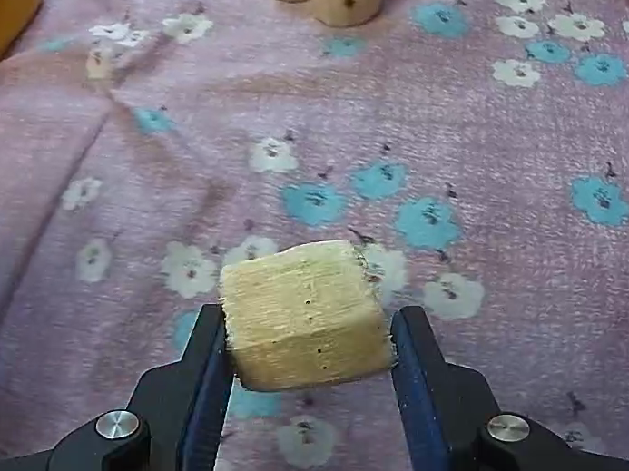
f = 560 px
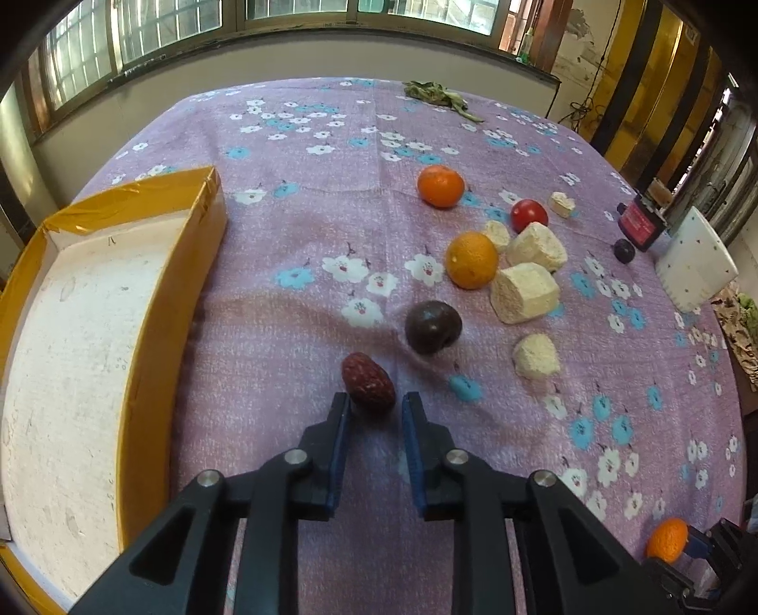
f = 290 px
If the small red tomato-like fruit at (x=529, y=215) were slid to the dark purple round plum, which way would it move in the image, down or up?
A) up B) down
B

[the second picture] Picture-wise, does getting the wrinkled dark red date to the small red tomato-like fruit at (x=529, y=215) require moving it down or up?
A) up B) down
A

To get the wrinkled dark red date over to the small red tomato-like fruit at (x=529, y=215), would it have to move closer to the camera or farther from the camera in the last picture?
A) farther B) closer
A

